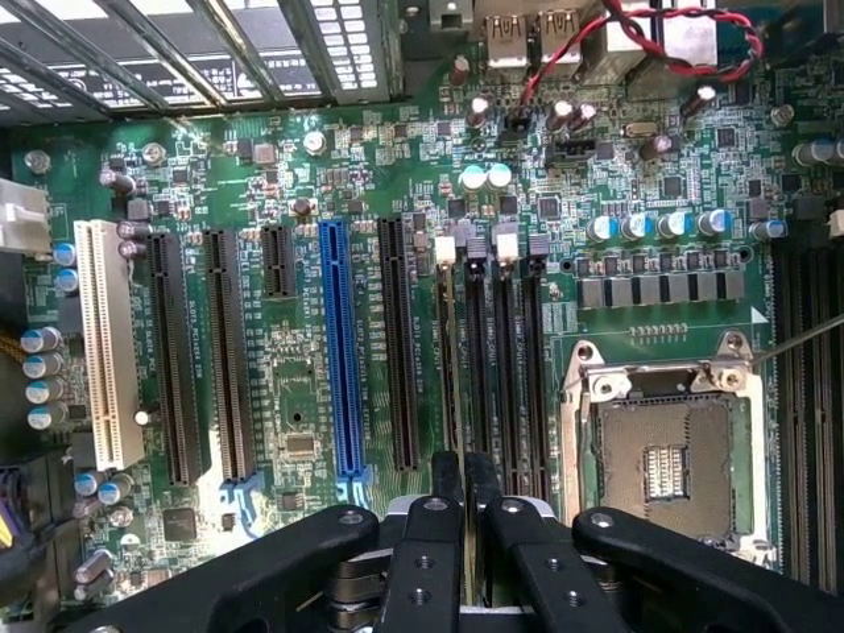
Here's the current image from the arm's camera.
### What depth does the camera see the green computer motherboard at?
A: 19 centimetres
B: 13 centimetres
A

